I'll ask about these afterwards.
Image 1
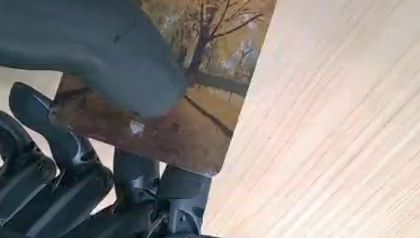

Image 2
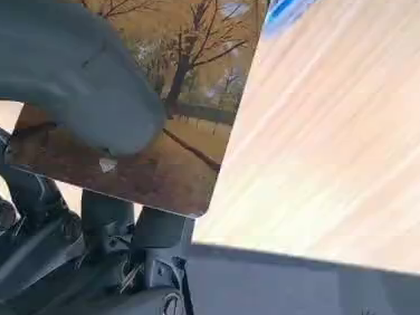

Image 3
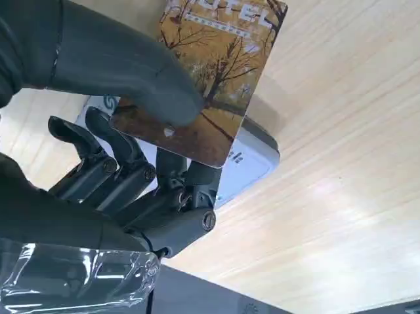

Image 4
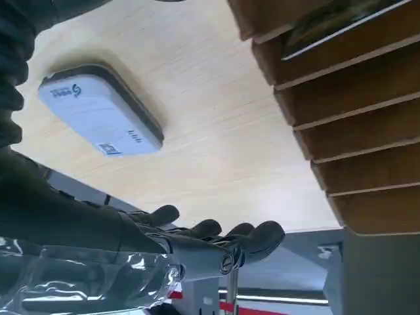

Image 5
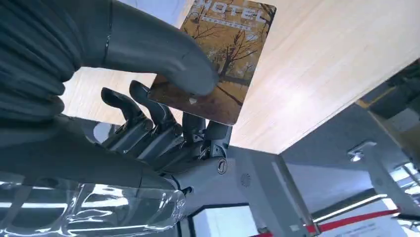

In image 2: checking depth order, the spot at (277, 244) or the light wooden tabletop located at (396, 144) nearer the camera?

The light wooden tabletop located at (396, 144) sits closer.

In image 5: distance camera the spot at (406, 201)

Estimated at 253.5cm.

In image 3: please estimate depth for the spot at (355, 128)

I'd estimate 21.6cm.

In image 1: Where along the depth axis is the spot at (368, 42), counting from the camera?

The spot at (368, 42) sits about 17.6cm away.

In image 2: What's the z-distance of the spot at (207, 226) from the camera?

About 34.7cm.

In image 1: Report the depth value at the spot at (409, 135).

About 21.3cm from the camera.

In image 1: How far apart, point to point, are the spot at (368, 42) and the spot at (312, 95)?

Best guess: 3.1cm.

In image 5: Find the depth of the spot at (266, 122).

That's 45.0cm.

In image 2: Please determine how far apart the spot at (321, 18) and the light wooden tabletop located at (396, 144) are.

About 12.3cm, straight-line.

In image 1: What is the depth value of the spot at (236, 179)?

Around 22.1cm.

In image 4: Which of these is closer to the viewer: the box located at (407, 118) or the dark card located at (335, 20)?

Going with the dark card.

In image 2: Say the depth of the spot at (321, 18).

About 23.5cm from the camera.

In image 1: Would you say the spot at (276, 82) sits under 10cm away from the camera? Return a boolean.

false

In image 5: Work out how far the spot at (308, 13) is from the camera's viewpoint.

The spot at (308, 13) sits about 26.6cm away.

